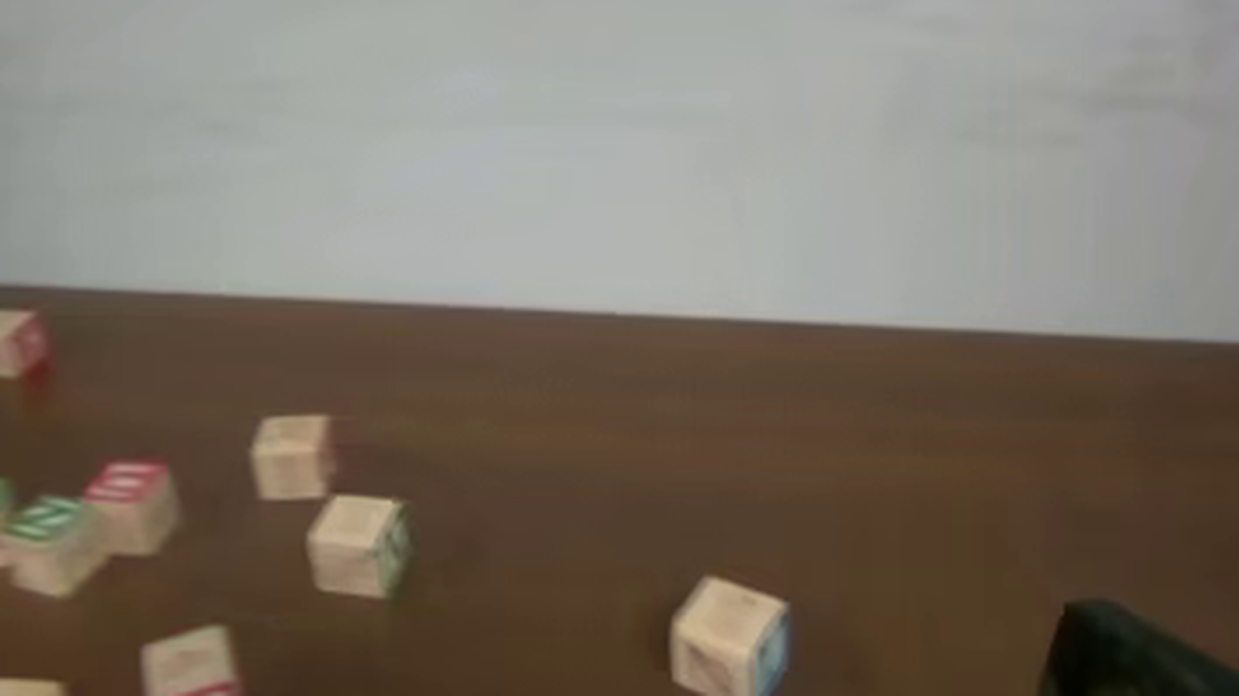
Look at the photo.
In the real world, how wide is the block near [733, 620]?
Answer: Around 42mm.
